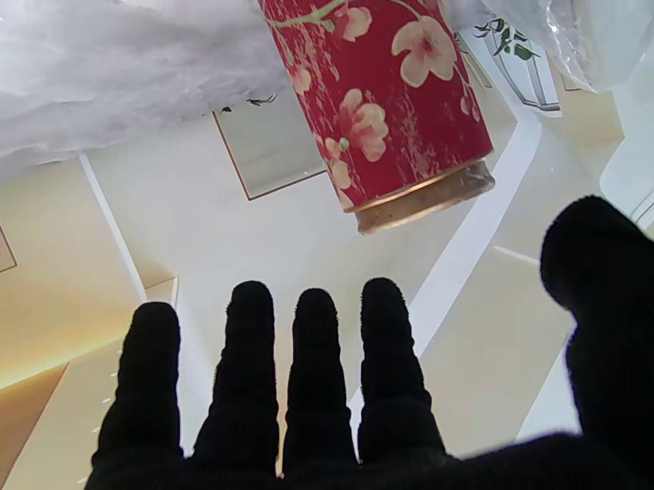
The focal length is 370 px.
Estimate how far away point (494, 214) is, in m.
0.564
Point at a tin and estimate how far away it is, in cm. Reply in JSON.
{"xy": [383, 103], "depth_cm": 19.8}
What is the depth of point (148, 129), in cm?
44.4
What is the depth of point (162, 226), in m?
0.473
